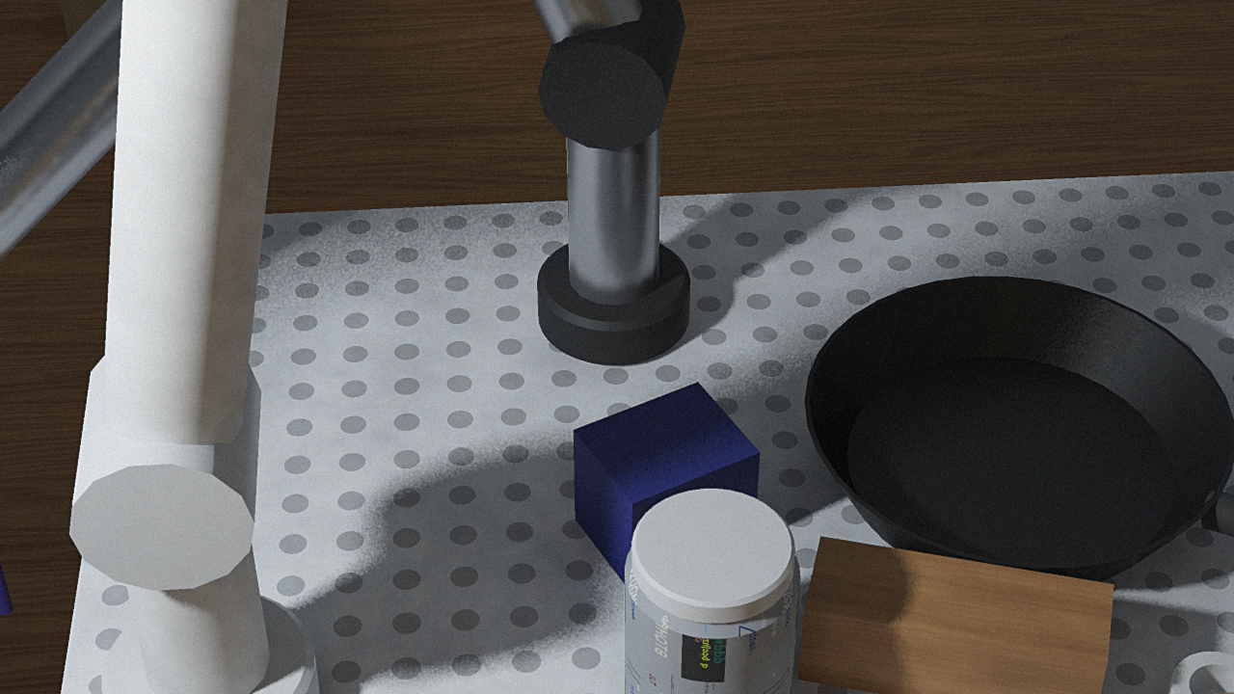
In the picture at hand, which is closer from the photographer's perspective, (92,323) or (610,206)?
(610,206)

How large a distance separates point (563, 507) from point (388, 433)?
0.395 feet

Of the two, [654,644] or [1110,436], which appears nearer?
[654,644]

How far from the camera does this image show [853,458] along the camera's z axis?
1250mm

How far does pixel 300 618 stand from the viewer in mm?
1164

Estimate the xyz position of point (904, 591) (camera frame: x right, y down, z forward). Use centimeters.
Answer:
(14.7, 12.4, 110.5)

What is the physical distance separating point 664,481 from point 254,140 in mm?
361

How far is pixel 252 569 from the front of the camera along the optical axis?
3.433 feet

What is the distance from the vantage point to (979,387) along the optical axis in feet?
4.248

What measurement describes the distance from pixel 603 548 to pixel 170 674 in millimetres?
255

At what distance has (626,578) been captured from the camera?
1.059 meters

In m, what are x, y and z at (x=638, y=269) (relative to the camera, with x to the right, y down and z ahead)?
(0.013, -0.046, 1.292)

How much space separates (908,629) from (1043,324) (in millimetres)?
292

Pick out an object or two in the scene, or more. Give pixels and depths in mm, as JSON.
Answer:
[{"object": "jar", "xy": [710, 598], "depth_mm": 1024}]

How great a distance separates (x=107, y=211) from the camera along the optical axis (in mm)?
2682

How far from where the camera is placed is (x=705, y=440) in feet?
3.827

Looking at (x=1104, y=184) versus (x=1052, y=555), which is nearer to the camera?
(x=1052, y=555)

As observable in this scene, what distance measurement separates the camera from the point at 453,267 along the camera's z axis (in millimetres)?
1387
